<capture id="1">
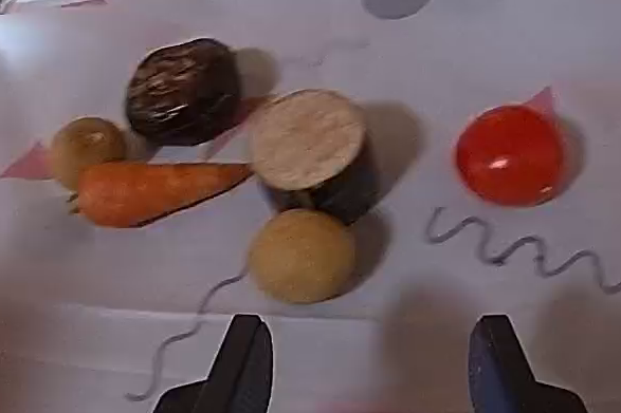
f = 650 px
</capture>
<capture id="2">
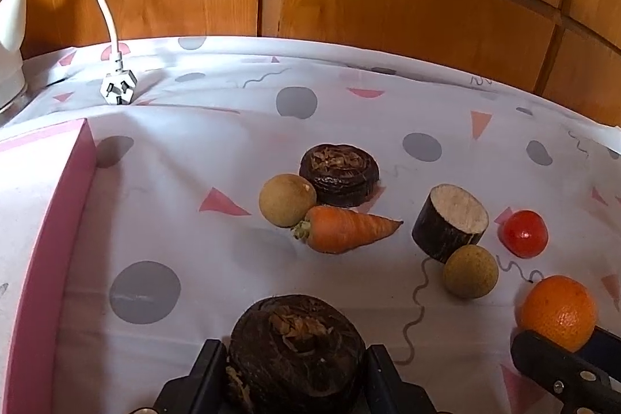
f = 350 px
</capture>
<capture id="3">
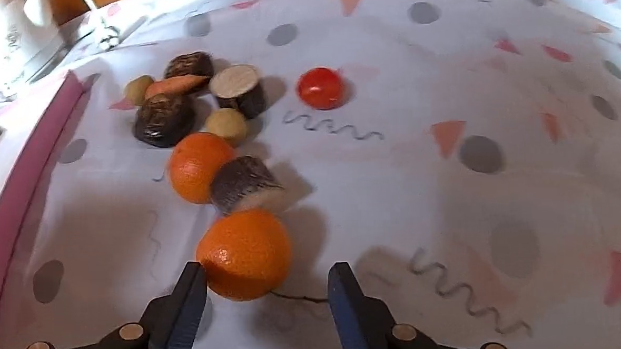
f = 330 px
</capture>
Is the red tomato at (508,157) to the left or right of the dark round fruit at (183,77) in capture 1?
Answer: right
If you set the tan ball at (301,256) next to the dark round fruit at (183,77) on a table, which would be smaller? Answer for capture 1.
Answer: the tan ball
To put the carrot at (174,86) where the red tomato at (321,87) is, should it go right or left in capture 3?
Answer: right
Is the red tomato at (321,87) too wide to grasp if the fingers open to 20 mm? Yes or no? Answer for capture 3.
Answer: yes
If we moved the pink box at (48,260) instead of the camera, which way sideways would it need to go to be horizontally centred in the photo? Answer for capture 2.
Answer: right
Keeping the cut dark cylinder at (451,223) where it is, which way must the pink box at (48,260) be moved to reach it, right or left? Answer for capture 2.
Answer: right
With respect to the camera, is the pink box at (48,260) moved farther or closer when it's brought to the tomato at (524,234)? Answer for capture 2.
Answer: farther
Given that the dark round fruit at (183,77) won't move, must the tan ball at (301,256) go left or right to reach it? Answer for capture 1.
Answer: left
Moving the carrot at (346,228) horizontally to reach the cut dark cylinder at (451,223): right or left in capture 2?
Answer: right
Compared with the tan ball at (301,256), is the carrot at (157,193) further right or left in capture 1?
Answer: left
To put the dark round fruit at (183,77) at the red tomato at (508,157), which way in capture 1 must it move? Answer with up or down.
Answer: down
